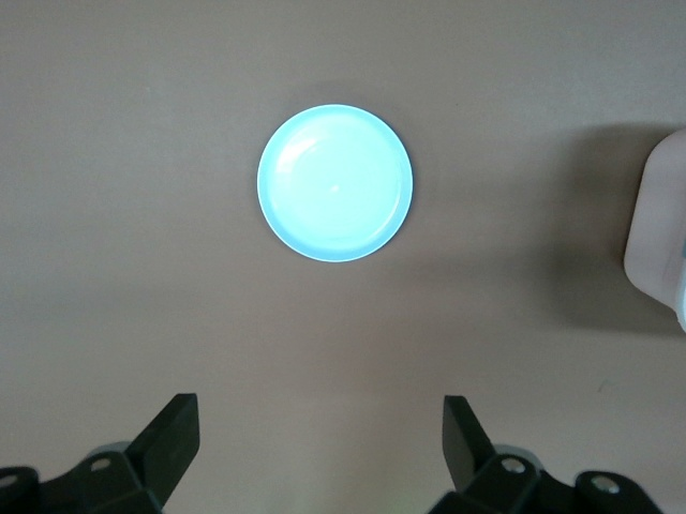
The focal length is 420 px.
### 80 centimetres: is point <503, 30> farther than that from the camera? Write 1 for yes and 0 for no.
0

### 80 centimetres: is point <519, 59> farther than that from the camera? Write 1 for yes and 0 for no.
0

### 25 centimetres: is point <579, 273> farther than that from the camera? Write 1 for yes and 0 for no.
1

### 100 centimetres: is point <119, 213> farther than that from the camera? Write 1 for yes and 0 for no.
0

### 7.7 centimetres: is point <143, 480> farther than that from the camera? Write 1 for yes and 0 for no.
1

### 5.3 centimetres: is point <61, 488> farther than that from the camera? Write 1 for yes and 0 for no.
1

